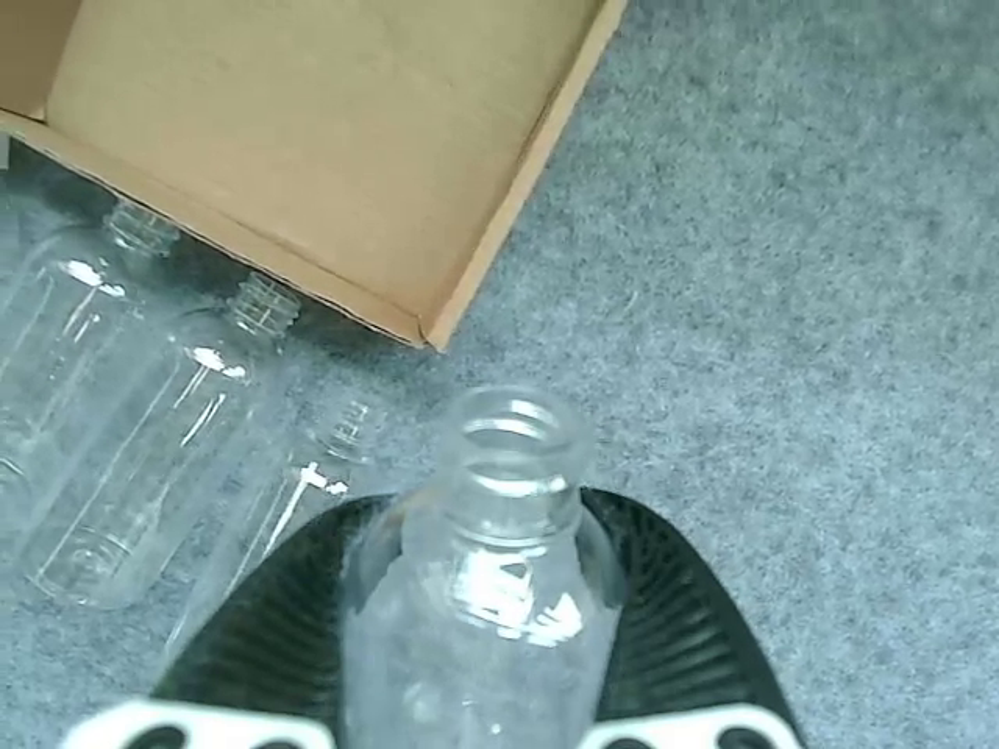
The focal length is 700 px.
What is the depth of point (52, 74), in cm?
22.0
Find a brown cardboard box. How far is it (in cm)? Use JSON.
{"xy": [355, 147], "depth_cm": 22.9}
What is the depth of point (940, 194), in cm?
24.0
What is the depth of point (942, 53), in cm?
23.2
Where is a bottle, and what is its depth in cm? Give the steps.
Position in the image: (133, 495)
Endpoints: (116, 408), (224, 479)
Span in the image = √((224 - 116)² + (479 - 408)²) = 129 px
Physical span ≈ 4.3 cm
Distance = focal length × physical span / span in the image = 700 × 4.3 / 129 = 23.3 cm
